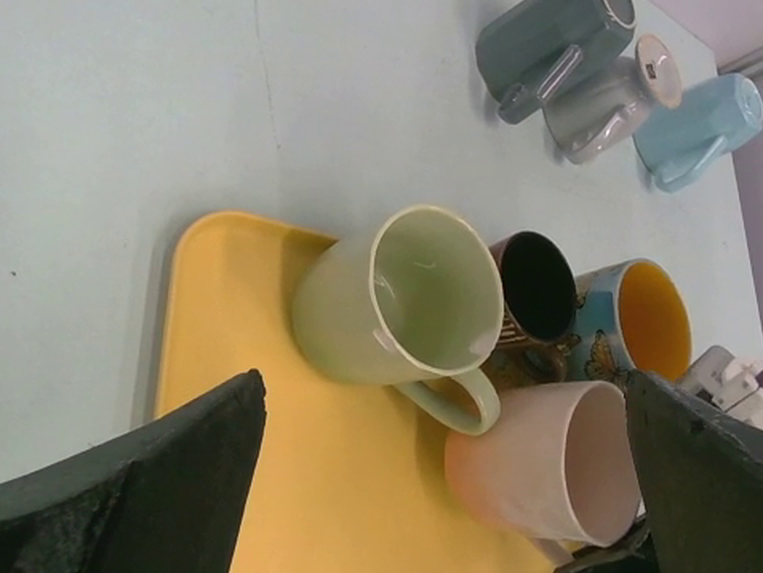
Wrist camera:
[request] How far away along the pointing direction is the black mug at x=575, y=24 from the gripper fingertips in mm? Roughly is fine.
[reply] 369mm
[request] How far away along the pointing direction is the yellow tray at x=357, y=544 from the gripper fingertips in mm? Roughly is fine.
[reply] 39mm
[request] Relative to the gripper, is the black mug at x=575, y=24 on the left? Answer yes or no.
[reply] no
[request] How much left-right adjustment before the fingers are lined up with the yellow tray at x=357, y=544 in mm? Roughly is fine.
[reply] left by 50mm
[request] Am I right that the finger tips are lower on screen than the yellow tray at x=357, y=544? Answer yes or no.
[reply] no
